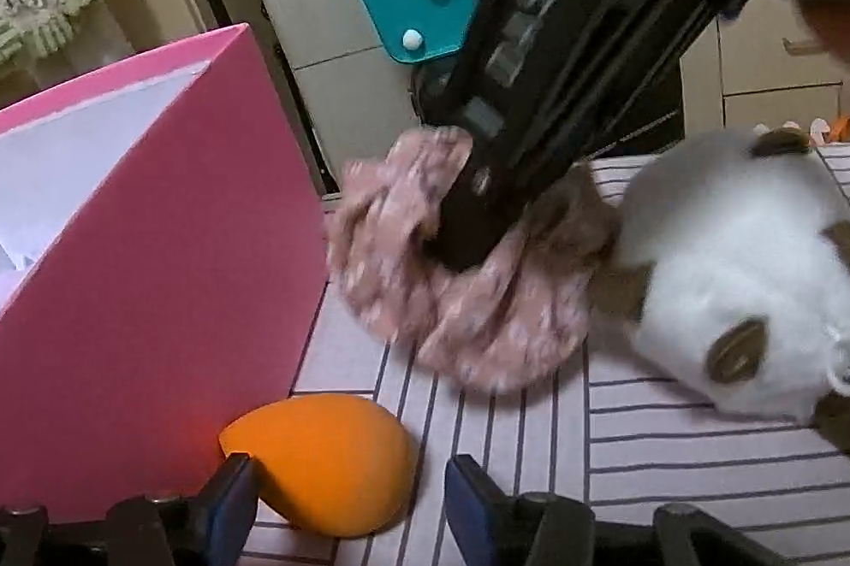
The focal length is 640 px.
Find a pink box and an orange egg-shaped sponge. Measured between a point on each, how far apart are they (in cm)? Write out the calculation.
Pink box: pixel (152, 191), depth ≈ 16.3 cm
Orange egg-shaped sponge: pixel (337, 461), depth ≈ 16.3 cm
Gap in the image plane ≈ 8.6 cm
Depth gap = 16.3 - 16.3 = 0.0 cm
Distance = √(gap in the image plane² + depth gap²) = √(8.6² + 0.0²) = 8.6 cm
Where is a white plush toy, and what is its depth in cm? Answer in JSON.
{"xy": [737, 275], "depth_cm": 14.1}
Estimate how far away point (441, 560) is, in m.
0.166
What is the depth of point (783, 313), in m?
0.134
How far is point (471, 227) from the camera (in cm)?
15.5
